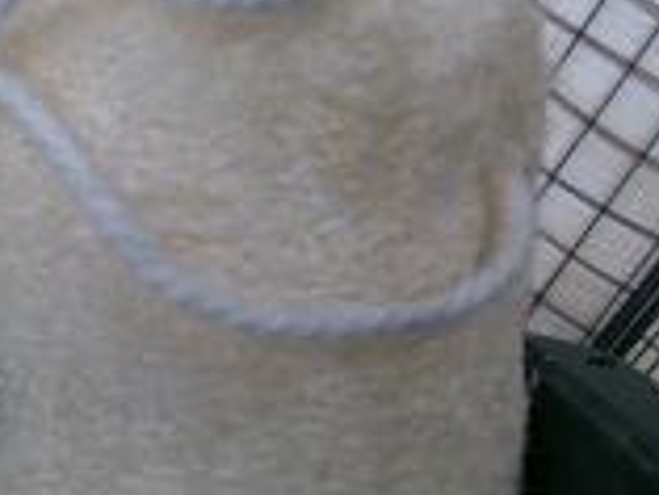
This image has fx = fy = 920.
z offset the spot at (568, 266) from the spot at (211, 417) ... 15.7cm
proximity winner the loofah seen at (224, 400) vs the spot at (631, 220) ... the loofah seen at (224, 400)
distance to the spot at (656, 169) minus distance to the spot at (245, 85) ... 15.4cm
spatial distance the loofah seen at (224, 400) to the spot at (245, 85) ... 2.4cm
